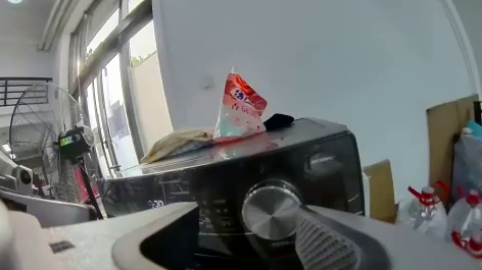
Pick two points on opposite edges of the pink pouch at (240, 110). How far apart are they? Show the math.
Actual size ≈ 12.8 cm
Edge pixels: (221, 106), (261, 115)
Size in pixels = √((261 − 221)² + (115 − 106)²) = 41 px
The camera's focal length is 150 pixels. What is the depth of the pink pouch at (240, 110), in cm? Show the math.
Depth = focal length × actual size / size in pixels = 150 × 12.8 / 41 = 46.8 cm
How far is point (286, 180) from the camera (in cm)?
15.9
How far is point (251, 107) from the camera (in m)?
0.48
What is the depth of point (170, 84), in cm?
107.0
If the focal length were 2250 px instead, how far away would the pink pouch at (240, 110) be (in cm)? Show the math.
Depth = focal length × actual size / size in pixels = 2250 × 12.8 / 41 = 702.4 cm
